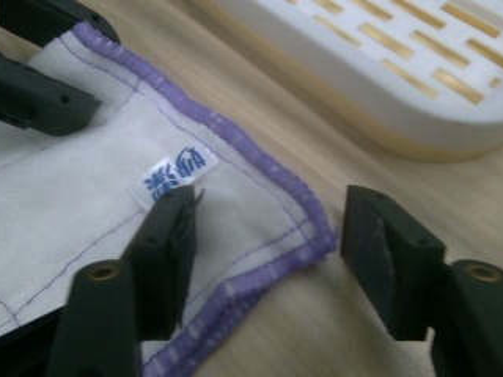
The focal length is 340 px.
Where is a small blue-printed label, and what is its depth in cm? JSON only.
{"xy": [179, 170], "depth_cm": 9.4}
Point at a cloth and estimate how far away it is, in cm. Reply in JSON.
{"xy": [24, 206], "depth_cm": 9.9}
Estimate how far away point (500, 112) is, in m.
0.093
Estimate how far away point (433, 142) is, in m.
0.105
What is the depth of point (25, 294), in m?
0.091
